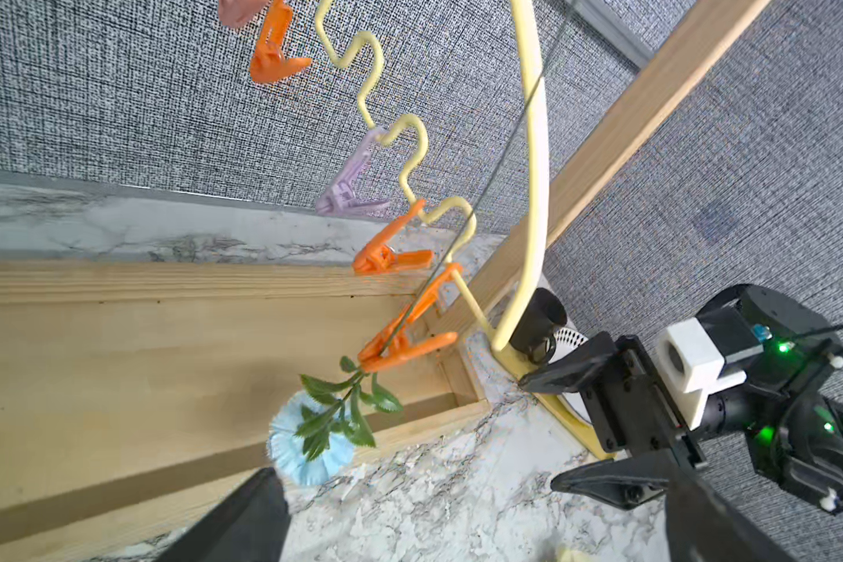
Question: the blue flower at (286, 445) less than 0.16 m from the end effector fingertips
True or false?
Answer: false

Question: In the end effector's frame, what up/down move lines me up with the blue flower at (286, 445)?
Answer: down: 0.163 m

